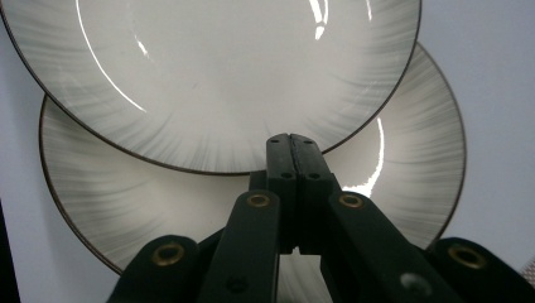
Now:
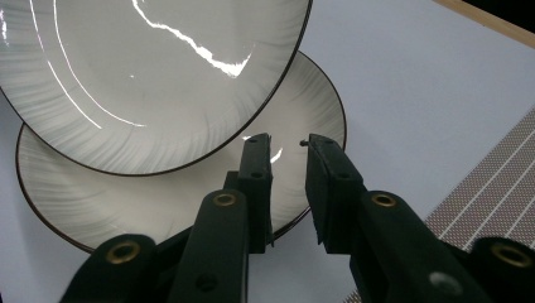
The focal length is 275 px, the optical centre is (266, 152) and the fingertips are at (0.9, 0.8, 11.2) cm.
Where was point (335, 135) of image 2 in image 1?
[445, 148]
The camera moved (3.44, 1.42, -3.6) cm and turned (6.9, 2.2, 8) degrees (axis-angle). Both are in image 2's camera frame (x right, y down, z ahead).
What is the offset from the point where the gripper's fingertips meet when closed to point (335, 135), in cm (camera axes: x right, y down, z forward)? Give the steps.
In image 1: (445, 148)
Lens distortion: small
Corrected for the turn = (445, 148) rotated by (-6.9, -2.2, -8) degrees = (430, 157)
Shift in x = 430 − 335 = 95 px
Pixels from centre = 430 − 266 = 164 px
Depth = (focal length × move right − pixels from centre × move ahead) ÷ shift = (275 × 3.44 − 164 × (-3.6)) ÷ 95 = (946 − (-590.4)) ÷ 95 = 1536.4 ÷ 95 = 16.2 cm
Right of the camera = (x − centre x) × depth ÷ focal length = (335 − 266) × 16.2 ÷ 275 = 4.1 cm
Down from the camera = (y − centre y) × depth ÷ focal length = (135 − 152) × 16.2 ÷ 275 = -1.0 cm
From the fingertips = (right, down, depth) − fingertips = (4.1, -1.0, 16.2) − (0.9, 0.8, 11.2) = (3.2, -1.8, 5.0) cm
Is that point where the fingertips would close? no
